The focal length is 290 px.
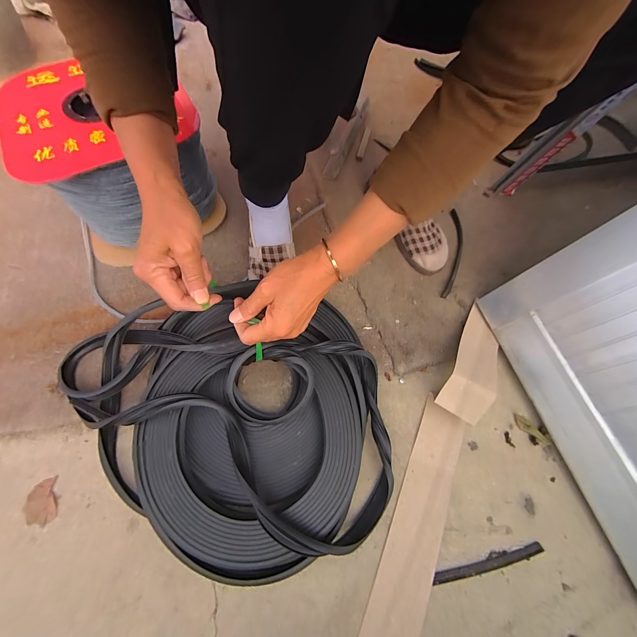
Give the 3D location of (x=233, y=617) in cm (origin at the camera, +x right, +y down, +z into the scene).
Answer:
(-10.8, 38.0, 37.0)

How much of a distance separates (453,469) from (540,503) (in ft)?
0.430

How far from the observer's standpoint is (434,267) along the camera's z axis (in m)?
0.561

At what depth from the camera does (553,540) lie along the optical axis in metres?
0.419

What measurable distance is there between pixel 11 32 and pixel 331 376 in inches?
48.15

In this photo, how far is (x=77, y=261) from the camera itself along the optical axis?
0.555m

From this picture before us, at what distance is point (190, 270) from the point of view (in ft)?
1.012

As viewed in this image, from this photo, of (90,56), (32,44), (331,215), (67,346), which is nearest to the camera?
(90,56)

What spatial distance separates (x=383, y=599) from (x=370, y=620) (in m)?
0.028

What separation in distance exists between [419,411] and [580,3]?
0.462 meters

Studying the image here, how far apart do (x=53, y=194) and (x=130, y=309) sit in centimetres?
33.9

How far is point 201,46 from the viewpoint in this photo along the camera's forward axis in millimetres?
770

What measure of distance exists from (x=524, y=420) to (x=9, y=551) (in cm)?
77.2

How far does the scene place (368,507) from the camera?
418 mm

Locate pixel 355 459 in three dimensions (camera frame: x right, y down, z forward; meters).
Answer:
(0.051, 0.193, 0.400)

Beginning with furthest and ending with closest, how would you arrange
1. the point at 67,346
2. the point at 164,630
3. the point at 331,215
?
the point at 331,215, the point at 67,346, the point at 164,630

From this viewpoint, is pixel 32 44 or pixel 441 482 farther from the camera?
pixel 32 44

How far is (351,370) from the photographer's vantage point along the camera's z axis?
1.453 ft

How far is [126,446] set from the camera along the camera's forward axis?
0.442m

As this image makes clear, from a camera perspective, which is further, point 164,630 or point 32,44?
point 32,44

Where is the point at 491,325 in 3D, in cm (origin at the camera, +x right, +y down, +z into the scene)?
(31.4, 1.3, 52.7)

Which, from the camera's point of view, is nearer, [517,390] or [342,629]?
[342,629]

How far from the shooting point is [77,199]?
449mm
